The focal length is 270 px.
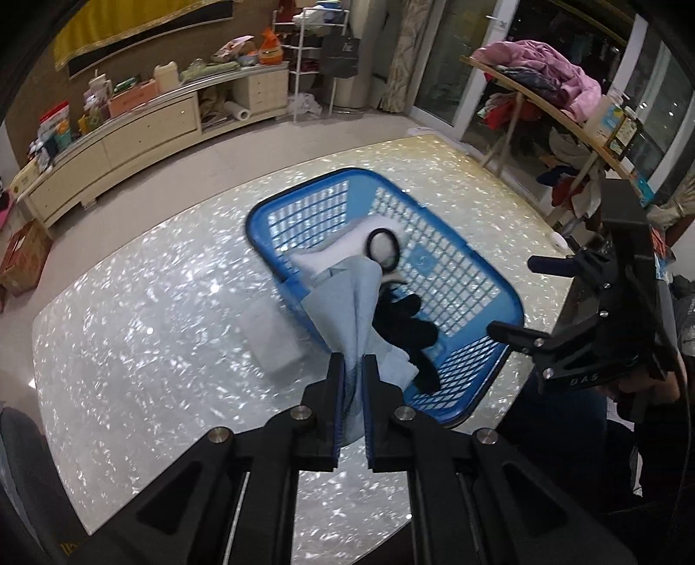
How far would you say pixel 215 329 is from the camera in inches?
12.11

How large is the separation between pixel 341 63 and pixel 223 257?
1626 mm

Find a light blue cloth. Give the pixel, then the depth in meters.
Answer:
[352, 304], 0.143 meters

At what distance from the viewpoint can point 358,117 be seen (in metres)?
1.669

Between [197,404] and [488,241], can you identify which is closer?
[197,404]

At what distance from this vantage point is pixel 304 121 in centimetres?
150.0

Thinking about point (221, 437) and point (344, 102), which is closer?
point (221, 437)

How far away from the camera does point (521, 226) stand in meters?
0.540

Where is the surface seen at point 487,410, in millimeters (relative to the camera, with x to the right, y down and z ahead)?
(187, 163, 304)

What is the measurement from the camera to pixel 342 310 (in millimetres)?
141

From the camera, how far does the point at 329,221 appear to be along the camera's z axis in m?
0.335

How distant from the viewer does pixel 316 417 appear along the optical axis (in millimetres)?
76

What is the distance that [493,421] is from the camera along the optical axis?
29.6 centimetres

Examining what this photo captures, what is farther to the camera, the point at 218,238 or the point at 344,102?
the point at 344,102

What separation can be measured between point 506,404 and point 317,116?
1935 mm

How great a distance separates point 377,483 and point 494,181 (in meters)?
0.757

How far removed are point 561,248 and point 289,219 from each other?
0.655 metres

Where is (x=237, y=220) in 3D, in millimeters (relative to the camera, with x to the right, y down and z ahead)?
(-190, -118, 405)
